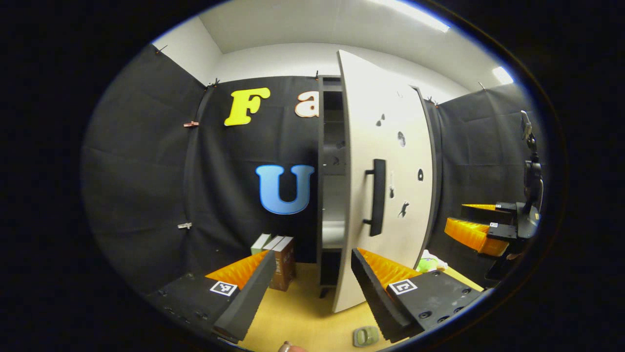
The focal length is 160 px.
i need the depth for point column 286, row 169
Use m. 0.883
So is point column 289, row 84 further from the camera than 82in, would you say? no
